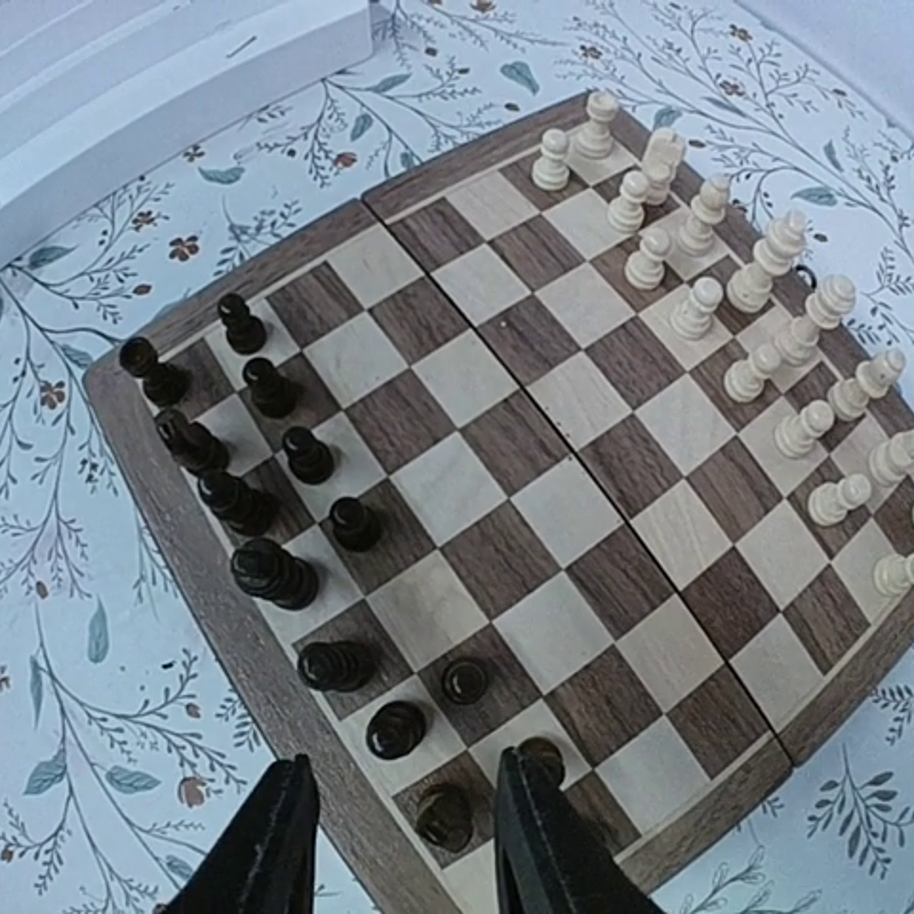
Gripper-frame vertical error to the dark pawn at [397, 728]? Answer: down by 2.6 inches
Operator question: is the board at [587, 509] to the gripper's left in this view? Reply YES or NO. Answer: NO
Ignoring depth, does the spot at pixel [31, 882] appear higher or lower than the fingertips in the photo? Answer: lower
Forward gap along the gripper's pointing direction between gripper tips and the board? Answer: about 4.9 inches
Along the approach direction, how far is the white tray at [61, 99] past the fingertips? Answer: about 13.3 inches
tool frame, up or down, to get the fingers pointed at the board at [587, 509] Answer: down
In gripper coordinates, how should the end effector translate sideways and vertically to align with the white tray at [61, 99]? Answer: left by 8.3 inches and up by 5.8 inches
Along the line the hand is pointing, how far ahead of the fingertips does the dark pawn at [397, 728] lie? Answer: about 2.7 inches
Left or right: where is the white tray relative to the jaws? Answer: left
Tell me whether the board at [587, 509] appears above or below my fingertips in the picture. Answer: above
